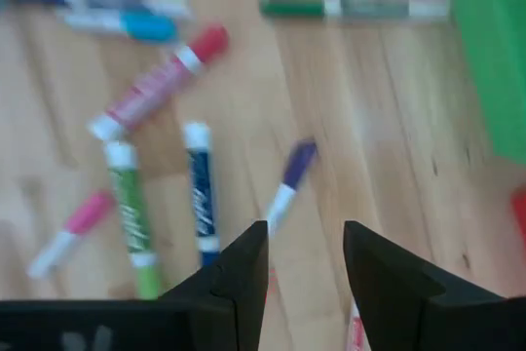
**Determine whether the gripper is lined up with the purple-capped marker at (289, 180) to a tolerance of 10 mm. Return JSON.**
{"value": false}

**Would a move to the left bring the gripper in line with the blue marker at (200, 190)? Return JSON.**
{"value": true}

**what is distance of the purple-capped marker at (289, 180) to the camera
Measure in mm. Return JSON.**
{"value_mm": 231}

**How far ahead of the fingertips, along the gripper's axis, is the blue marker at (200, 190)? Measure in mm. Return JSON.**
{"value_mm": 113}

